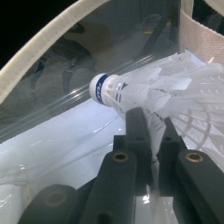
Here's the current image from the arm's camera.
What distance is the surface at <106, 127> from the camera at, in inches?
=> That's 12.4 in.
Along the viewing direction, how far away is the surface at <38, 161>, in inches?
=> Looks like 11.8 in.
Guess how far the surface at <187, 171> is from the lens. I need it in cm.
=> About 6.2 cm from the camera.
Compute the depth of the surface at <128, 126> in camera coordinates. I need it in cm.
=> 9.3 cm.
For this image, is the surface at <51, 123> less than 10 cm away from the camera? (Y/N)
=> N.
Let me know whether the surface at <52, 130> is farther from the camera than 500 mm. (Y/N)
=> N.
